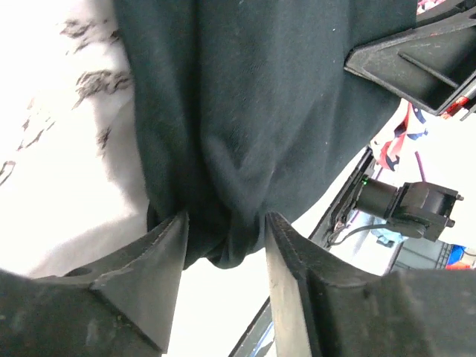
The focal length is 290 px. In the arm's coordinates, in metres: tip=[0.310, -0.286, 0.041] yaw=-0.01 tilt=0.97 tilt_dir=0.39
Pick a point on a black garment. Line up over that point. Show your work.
Black garment: pixel (251, 114)
Going straight down, the gripper lands at: (227, 218)
Gap right in the picture ≈ 0.015 m
Gap up in the picture ≈ 0.051 m
Picture right, in the arm's axes = (cos(yaw), sin(yaw)) = (cos(-0.01), sin(-0.01)) = (1.000, -0.010)
Picture up, in the arm's axes = (-sin(yaw), cos(yaw)) = (0.010, 1.000)
Move = gap right * picture right + gap up * picture up = 0.015 * (1.000, -0.010) + 0.051 * (0.010, 1.000) = (0.016, 0.051) m
Target = tip + move = (0.310, -0.286) + (0.016, 0.051) = (0.326, -0.235) m
Length of the move = sqrt(0.016^2 + 0.051^2) = 0.053 m
Lined up before moving (within 0.02 m)? 0.053 >= 0.02, so no
